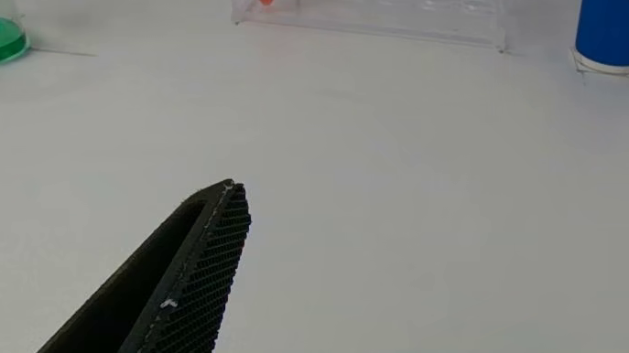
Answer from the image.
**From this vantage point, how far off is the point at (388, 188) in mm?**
About 346 mm

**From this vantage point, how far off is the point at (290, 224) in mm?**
About 324 mm

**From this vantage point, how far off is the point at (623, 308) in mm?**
About 266 mm

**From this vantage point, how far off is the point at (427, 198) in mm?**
About 339 mm

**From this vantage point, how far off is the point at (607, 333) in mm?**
About 254 mm

